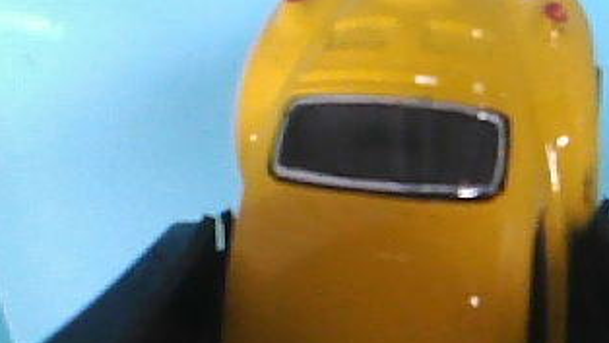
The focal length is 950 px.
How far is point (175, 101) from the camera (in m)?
0.277
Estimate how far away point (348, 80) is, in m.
0.111
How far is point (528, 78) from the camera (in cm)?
11.4
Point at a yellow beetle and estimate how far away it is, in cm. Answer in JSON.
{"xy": [419, 130], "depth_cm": 10.7}
